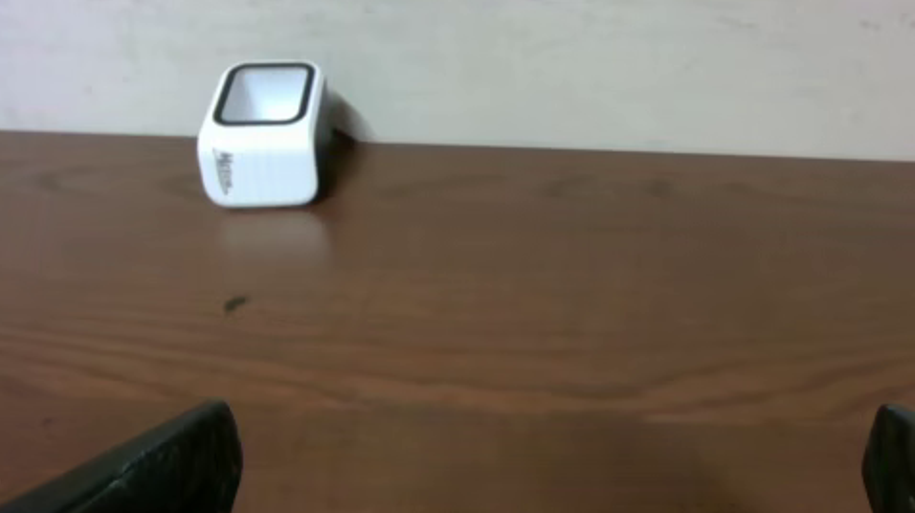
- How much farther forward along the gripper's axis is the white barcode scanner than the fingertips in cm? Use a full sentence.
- For the fingertips to be even with the white barcode scanner, the arm must advance 38.9 centimetres.
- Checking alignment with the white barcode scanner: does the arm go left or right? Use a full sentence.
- Compared with the jaws, the white barcode scanner is off to the left.
